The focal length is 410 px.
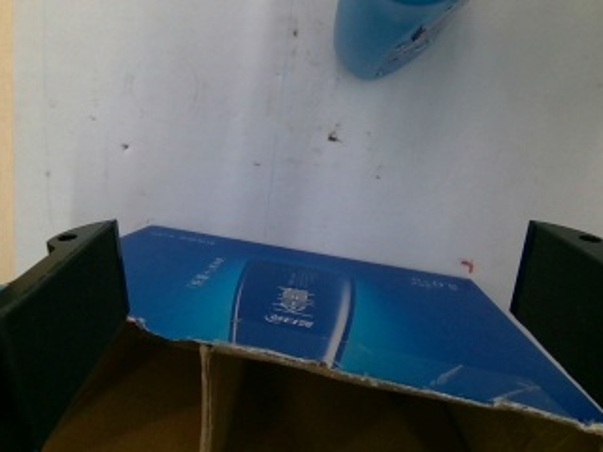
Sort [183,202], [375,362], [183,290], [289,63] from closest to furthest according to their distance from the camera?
[375,362], [183,290], [289,63], [183,202]

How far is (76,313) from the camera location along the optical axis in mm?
77

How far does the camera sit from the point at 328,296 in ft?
0.715

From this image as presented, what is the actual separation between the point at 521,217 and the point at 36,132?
1.196 feet

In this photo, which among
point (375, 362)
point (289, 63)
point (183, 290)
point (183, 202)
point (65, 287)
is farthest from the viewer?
point (183, 202)

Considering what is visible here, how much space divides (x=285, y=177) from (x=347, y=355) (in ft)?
0.544

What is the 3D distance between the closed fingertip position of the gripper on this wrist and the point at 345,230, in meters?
0.192

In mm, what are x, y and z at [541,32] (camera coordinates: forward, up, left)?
(272, 126, -156)

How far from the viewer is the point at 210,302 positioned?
184mm

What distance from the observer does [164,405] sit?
0.261 meters

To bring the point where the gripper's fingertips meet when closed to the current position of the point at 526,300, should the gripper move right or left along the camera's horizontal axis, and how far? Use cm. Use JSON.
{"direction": "right", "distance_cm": 5.1}

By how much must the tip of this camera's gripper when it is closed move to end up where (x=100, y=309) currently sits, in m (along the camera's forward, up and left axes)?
(-0.027, -0.011, 0.048)

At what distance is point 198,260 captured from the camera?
0.789 feet

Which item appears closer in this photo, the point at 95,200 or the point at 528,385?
the point at 528,385

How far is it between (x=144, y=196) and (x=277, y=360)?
20.7 centimetres

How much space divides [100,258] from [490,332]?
191mm

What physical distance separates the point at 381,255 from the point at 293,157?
9.7cm

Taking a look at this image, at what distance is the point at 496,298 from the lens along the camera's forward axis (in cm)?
30.7

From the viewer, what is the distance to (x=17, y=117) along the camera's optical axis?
0.302 m

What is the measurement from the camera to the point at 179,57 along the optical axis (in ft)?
0.942

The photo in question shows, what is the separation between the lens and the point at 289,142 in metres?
0.294

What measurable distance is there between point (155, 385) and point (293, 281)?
0.133 metres

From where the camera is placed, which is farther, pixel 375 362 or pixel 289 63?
pixel 289 63

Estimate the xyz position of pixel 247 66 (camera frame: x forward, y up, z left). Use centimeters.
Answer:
(28.6, 11.2, 3.8)

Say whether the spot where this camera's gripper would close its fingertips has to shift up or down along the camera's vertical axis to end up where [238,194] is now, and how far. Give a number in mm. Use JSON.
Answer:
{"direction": "up", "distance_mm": 31}

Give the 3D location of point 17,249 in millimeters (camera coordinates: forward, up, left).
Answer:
(323, -19, 232)

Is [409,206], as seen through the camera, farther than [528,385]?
Yes
